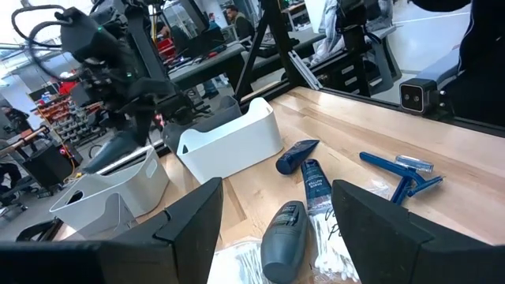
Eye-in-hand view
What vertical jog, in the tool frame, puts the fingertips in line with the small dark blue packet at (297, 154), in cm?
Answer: down 10 cm
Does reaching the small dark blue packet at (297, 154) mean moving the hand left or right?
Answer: right
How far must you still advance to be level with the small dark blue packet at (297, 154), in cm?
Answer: 28 cm
